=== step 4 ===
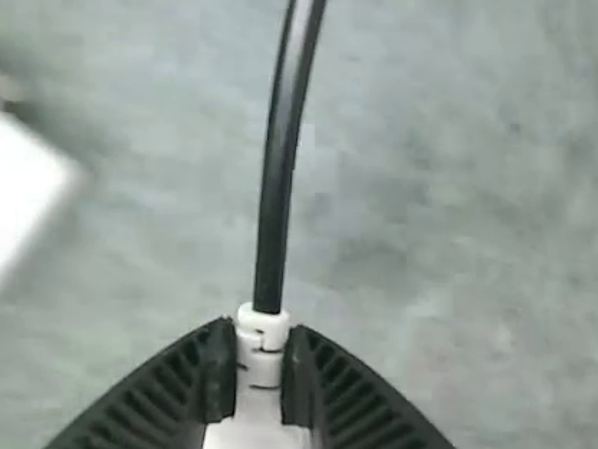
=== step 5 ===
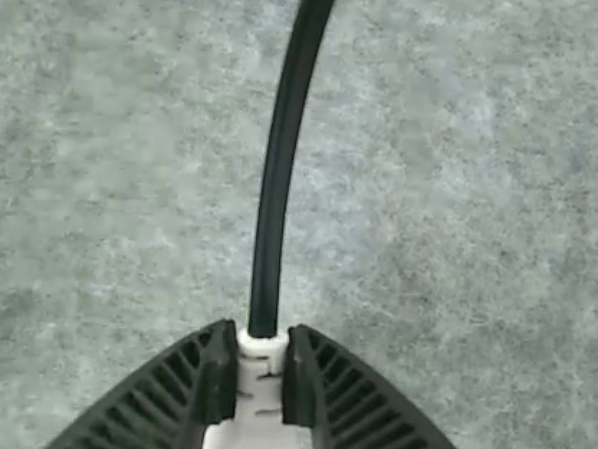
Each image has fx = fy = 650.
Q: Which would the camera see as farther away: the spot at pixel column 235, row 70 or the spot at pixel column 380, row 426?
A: The spot at pixel column 235, row 70, it's more distant.
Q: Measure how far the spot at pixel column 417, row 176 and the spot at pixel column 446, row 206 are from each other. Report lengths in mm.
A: Best guess: 13 mm.
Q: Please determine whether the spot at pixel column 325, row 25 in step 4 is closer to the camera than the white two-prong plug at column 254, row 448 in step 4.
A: no
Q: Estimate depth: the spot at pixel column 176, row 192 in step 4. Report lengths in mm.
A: Maybe 204 mm.
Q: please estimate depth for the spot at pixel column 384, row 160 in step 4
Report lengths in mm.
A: Approximately 206 mm.
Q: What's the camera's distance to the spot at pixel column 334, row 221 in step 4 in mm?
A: 209 mm.
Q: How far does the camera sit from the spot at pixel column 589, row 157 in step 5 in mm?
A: 211 mm.
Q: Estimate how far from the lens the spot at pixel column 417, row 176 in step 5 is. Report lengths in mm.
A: The camera is 209 mm from the spot at pixel column 417, row 176 in step 5.
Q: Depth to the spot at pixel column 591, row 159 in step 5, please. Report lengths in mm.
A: I'd say 211 mm.
